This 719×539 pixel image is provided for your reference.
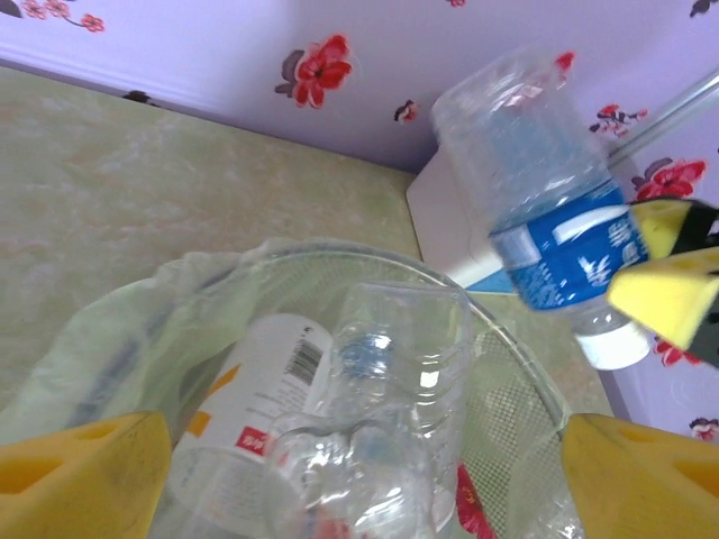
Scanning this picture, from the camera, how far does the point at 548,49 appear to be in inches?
24.07

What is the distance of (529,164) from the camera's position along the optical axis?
0.205 metres

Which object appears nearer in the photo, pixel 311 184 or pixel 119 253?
pixel 119 253

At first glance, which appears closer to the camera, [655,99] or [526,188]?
[526,188]

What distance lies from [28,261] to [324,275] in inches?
13.17

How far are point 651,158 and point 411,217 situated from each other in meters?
0.474

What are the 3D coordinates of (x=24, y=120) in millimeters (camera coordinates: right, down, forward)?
(-357, -158, 465)

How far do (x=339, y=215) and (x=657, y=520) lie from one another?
0.587 m

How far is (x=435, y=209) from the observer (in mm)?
648

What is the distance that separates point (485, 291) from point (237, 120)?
450 mm

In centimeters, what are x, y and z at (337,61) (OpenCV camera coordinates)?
(-2.8, -26.9, 56.7)

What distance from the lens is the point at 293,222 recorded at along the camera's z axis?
58.7 cm

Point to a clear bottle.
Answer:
[404, 371]

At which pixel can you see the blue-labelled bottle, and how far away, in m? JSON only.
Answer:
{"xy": [551, 215], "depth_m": 0.203}

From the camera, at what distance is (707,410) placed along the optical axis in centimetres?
70.1

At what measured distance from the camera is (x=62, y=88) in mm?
504

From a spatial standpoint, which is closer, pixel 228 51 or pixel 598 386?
pixel 228 51

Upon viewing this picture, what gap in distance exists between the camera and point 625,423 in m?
0.080

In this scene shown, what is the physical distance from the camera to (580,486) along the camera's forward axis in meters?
0.084
